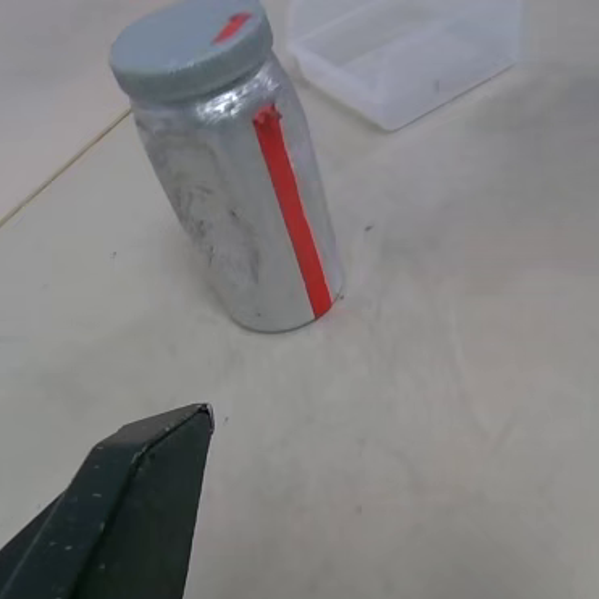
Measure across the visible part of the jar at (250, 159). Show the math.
Real size: about 5.0 cm
Endpoints: (167, 193), (309, 136)
Apparent size = sqrt((309 - 167)^2 + (193 - 136)^2) = 153 px
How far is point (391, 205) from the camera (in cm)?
28.6
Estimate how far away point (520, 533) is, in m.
0.187
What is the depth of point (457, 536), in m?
0.190
